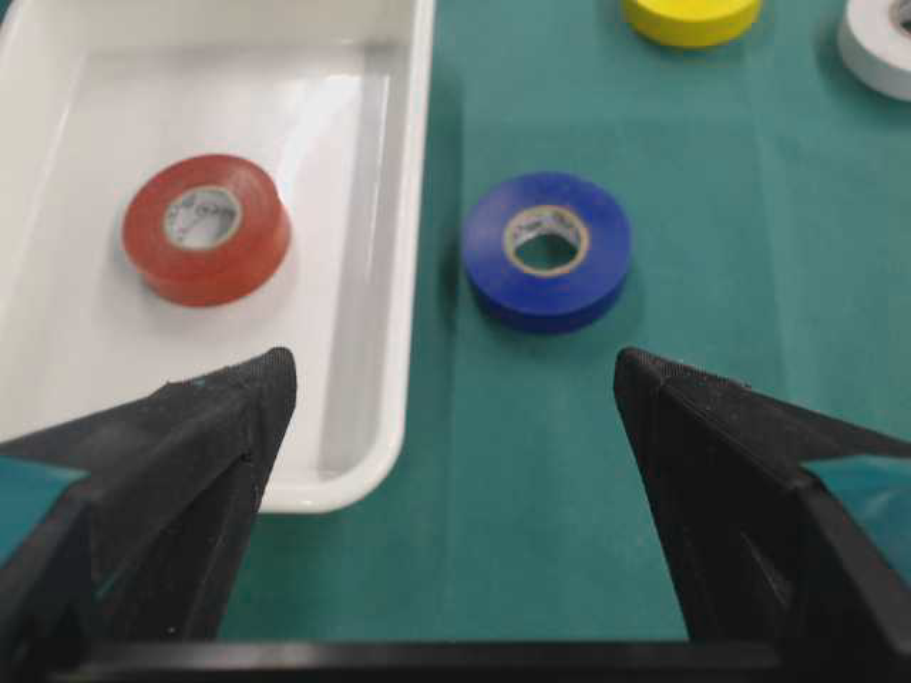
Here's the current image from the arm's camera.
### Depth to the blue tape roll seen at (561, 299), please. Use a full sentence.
Seen from the camera, the blue tape roll seen at (561, 299) lies at a depth of 38.6 centimetres.

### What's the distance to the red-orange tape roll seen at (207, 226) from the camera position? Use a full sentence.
Along the camera's viewing axis, the red-orange tape roll seen at (207, 226) is 43.5 centimetres out.

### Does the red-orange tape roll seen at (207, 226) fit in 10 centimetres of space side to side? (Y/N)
Y.

